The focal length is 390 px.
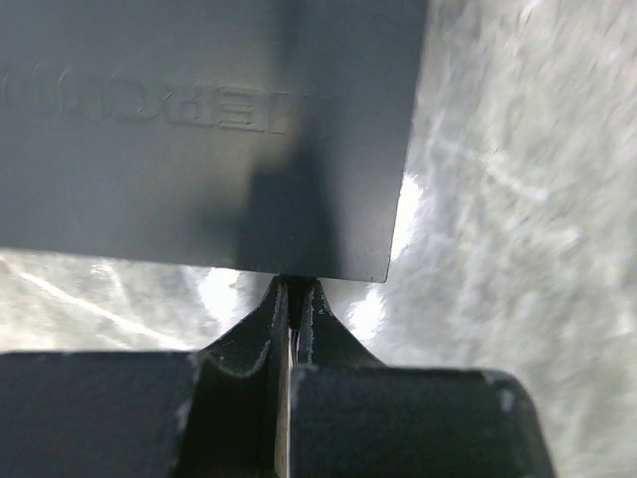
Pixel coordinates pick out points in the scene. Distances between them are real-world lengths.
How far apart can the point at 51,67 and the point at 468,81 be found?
0.132 meters

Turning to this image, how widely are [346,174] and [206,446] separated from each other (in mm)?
88

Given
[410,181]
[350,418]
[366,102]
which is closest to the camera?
[350,418]

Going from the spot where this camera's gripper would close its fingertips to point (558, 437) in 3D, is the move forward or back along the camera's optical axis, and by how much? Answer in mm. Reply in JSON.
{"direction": "forward", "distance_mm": 31}

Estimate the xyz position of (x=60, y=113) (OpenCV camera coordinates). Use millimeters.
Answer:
(-78, -39, 117)

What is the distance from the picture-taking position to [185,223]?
12.2 cm

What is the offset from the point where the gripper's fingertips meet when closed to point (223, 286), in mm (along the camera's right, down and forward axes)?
(-31, 0, 4)

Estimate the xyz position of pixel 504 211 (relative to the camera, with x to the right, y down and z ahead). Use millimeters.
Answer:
(71, -11, 148)

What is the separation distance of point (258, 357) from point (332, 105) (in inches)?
2.83

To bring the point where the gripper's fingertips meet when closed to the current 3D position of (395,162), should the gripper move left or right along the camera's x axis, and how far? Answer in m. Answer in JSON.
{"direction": "right", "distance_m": 0.029}

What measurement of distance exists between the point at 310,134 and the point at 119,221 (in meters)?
0.067

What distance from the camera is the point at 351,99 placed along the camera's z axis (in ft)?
0.359

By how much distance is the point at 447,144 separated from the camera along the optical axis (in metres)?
0.140

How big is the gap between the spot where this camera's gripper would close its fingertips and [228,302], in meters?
0.031

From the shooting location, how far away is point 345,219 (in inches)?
4.67

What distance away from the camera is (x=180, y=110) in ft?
0.372

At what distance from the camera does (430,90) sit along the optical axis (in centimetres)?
13.4

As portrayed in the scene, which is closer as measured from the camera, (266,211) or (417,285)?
(266,211)

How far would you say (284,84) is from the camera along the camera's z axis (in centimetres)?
10.9

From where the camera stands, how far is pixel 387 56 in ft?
0.348

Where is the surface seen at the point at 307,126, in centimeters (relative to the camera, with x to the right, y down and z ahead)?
(-0.3, -3.3, 11.2)

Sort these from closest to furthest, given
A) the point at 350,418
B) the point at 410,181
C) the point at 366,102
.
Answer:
the point at 350,418 < the point at 366,102 < the point at 410,181

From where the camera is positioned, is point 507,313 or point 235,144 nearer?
point 235,144

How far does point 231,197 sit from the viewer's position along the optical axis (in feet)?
0.391

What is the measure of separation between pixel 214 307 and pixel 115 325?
0.135 feet

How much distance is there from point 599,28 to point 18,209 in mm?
202

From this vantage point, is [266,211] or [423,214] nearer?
[266,211]
